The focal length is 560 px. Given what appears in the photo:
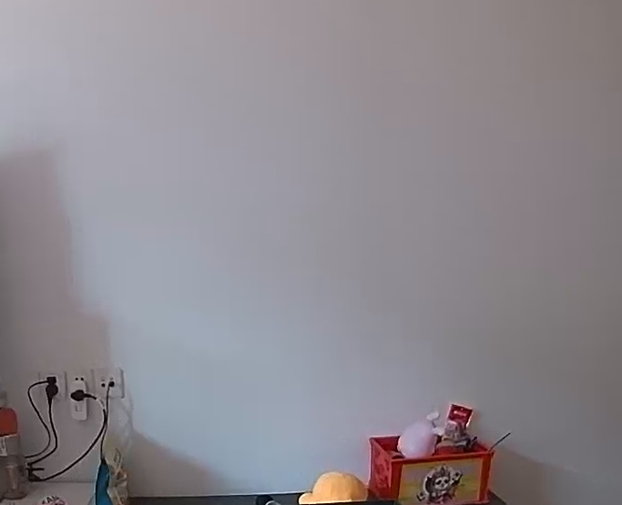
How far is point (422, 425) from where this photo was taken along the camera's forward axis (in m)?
1.509

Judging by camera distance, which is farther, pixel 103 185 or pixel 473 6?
pixel 473 6

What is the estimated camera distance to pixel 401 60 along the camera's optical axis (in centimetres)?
175.2

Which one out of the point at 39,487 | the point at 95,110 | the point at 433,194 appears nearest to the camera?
the point at 39,487

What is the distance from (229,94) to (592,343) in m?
1.448

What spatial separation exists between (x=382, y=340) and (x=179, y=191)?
0.729 m

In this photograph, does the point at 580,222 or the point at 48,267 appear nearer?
the point at 48,267

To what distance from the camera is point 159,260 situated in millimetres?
1546

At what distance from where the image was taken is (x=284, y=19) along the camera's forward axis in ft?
5.552

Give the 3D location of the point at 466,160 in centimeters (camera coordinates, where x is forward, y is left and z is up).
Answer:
(176.0, -50.9, 30.9)

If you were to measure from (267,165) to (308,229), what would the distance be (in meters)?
0.221

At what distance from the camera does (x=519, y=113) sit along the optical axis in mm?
1820

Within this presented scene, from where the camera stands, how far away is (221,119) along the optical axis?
1622mm

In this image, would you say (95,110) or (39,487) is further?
(95,110)

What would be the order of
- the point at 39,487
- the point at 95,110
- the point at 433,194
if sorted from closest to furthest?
the point at 39,487
the point at 95,110
the point at 433,194

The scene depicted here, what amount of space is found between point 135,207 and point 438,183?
3.012ft

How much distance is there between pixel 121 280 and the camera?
1519 millimetres

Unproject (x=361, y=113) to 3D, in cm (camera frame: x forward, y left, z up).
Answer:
(170.5, -16.7, 43.2)

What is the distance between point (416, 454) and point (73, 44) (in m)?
1.577

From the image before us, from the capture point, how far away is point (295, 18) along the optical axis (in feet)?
5.576

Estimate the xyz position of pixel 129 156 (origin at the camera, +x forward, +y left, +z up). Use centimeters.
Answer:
(155.9, 50.8, 29.0)

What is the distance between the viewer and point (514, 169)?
1794 mm

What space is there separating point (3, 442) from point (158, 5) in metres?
1.403
